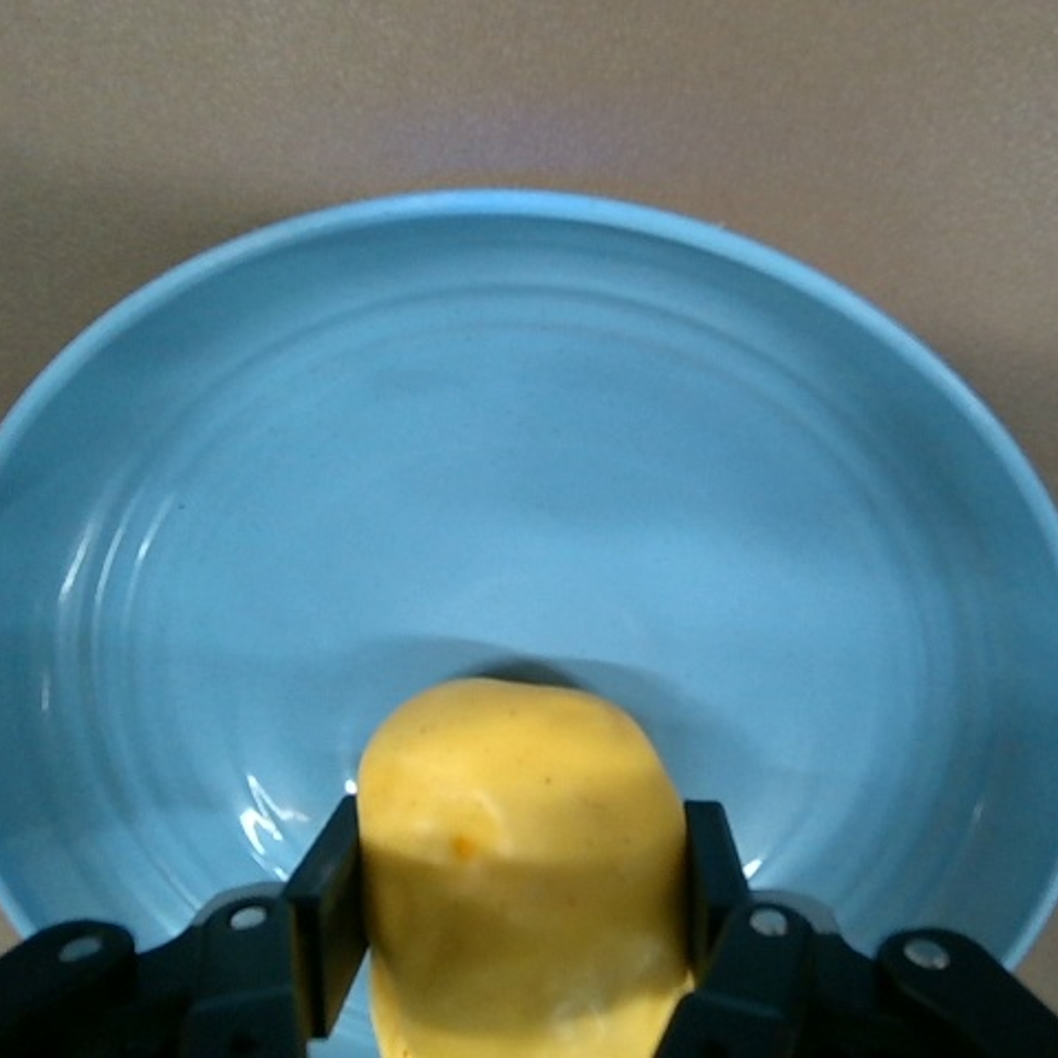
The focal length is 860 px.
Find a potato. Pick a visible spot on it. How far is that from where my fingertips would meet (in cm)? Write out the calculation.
Where the fingertips would meet: pixel (537, 843), depth ≈ 16.4 cm
Potato: pixel (525, 871), depth ≈ 12.7 cm
Ahead = object depth − fingertip depth = 12.7 − 16.4 = -3.7 cm
Right of the fingertips ≈ 0.1 cm
Down from the fingertips ≈ -0.9 cm
Distance = √(ahead² + right² + down²) = √((-3.7)² + 0.1² + (-0.9)²) = 3.8 cm
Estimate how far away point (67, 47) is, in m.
0.12
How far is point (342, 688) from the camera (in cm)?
15.9
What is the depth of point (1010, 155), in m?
0.13
